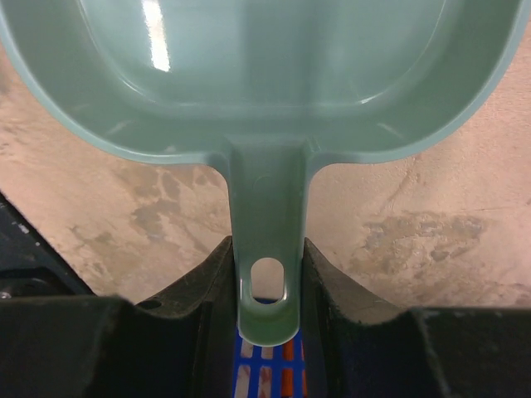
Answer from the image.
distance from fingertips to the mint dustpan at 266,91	7 centimetres
